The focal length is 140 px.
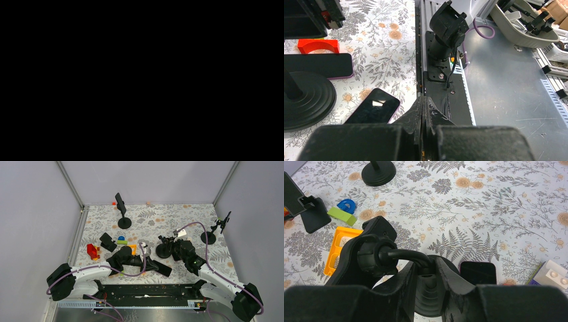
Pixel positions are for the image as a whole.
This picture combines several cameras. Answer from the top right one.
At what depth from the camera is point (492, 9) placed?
638 millimetres

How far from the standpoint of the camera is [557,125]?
440mm

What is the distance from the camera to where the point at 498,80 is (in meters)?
0.473

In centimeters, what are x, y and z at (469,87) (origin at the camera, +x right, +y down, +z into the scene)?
(12.3, 1.5, 41.8)

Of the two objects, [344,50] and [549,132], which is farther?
[549,132]

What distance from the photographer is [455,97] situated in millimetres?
382

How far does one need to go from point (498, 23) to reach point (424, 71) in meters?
0.471

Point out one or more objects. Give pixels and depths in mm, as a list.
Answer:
- dark phone [373, 107]: 304 mm
- black rail [441, 87]: 388 mm

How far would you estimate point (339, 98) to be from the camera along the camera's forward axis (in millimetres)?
300

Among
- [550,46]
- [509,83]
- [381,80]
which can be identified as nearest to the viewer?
[381,80]

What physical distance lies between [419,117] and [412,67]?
31.9 centimetres

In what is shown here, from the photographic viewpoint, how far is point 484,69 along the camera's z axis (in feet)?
1.578

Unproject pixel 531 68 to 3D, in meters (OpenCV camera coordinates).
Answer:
(0.419, -0.054, 0.569)

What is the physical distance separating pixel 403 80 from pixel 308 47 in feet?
0.743

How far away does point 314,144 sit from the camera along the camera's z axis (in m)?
0.031

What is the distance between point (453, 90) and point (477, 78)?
0.354 ft

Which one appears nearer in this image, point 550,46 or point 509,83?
point 509,83

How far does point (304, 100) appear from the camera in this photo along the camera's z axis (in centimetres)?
25.5
